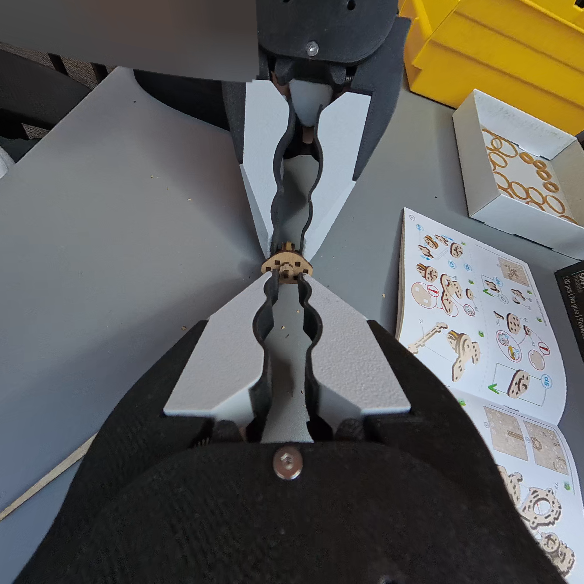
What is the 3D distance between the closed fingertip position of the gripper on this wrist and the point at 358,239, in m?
0.09

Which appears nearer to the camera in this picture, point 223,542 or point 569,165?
point 223,542

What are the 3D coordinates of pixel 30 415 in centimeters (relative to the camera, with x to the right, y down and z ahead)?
(-12.0, 5.6, 11.2)

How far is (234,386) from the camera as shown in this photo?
0.229ft

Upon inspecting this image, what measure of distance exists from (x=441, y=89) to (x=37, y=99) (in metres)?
0.51

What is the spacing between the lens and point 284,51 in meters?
0.12

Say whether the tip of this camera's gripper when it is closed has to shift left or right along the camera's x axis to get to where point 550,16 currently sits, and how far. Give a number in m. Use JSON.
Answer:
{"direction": "right", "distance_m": 0.268}

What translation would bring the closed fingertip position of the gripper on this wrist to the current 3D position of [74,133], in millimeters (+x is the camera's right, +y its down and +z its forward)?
(-154, -100, 22)

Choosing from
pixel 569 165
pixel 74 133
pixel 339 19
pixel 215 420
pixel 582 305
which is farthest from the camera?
pixel 569 165

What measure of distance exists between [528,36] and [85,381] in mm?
508

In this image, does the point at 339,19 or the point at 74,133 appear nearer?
the point at 339,19

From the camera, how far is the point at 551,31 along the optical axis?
26.3 cm

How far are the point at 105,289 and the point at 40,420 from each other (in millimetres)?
67

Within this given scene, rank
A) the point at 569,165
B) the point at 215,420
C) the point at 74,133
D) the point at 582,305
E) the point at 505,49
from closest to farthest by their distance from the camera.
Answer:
the point at 215,420
the point at 74,133
the point at 582,305
the point at 505,49
the point at 569,165

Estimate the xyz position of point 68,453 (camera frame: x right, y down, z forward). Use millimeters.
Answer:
(-101, 73, 111)

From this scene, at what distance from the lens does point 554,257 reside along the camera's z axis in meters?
0.27

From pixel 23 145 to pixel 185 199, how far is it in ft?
1.01

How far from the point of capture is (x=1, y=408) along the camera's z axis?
111mm

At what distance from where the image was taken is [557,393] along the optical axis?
7.27 inches

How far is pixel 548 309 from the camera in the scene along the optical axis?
234 millimetres

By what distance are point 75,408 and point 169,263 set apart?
0.288ft

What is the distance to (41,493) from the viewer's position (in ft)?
0.34

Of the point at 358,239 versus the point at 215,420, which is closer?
the point at 215,420

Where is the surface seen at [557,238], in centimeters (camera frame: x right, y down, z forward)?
(28.1, -5.7, 25.9)

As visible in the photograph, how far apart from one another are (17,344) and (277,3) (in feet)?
0.68

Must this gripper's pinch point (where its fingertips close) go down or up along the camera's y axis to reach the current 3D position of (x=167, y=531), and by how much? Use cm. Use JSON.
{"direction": "down", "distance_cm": 5.4}

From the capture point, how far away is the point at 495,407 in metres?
0.17
